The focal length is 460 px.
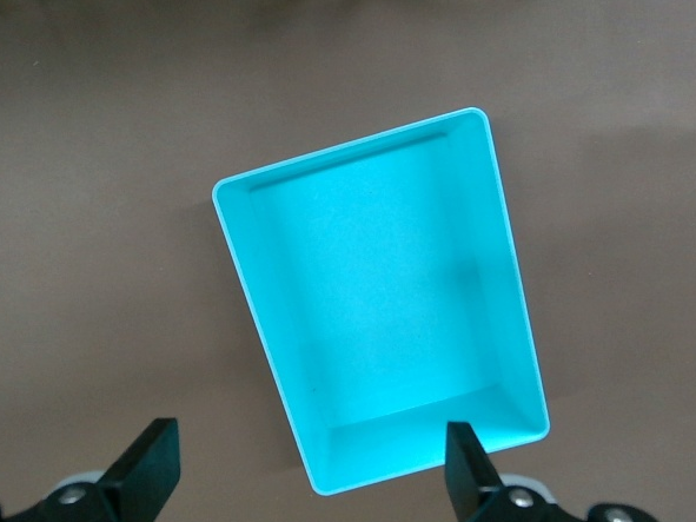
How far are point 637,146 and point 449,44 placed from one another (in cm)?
23.0

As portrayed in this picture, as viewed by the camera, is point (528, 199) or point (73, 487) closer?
point (73, 487)

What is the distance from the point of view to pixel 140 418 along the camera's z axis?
53.1cm

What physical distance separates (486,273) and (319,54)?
0.282m

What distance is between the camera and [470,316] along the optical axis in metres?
0.513

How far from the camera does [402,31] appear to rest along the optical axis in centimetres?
45.7

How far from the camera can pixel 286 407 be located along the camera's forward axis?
0.422 metres

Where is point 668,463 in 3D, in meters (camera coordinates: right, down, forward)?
(0.398, 0.252, 0.559)

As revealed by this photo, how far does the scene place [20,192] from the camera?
1.569 feet

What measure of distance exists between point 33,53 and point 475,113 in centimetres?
43.5

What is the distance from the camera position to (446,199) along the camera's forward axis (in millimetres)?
488

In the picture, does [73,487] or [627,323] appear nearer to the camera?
[73,487]

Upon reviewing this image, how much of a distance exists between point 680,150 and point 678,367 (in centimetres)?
25.2

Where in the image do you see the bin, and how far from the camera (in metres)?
(379, 299), 0.509 metres

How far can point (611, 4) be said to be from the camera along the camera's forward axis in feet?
1.497

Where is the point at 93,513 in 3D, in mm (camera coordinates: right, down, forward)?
(-56, 56, 99)

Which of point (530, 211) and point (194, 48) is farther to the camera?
point (530, 211)

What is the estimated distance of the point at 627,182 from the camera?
491 mm
